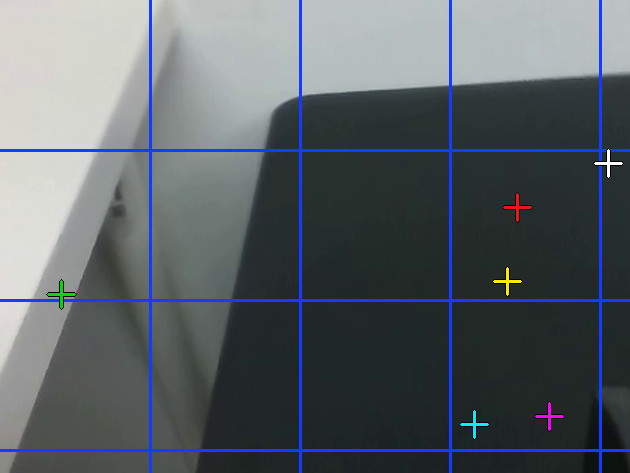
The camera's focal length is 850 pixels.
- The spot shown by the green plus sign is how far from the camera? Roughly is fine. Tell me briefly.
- 450 mm or so.
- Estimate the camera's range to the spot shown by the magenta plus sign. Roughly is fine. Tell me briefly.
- Approximately 410 mm.
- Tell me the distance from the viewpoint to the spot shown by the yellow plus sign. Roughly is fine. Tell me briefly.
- About 484 mm.
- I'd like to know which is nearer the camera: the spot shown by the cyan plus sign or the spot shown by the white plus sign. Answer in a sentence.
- The spot shown by the cyan plus sign is closest.
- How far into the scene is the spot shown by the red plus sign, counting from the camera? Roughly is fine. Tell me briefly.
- 536 mm from the camera.
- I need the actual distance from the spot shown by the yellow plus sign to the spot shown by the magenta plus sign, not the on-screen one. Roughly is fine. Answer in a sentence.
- The distance is about 96 mm.
